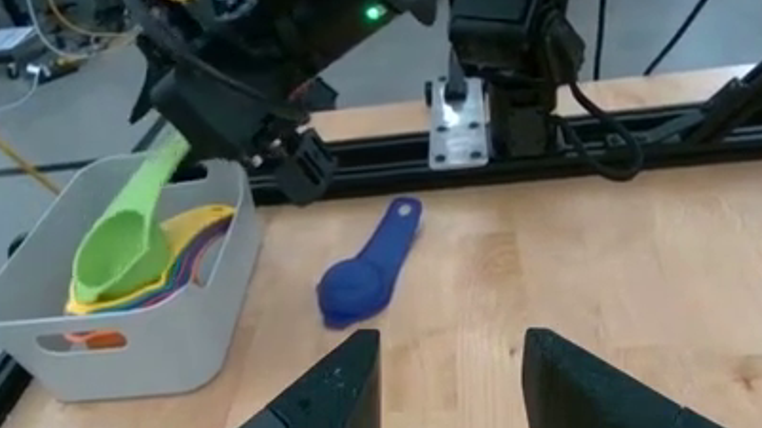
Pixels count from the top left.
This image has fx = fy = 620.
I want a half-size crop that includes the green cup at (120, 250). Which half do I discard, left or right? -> right
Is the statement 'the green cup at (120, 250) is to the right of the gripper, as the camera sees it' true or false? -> false
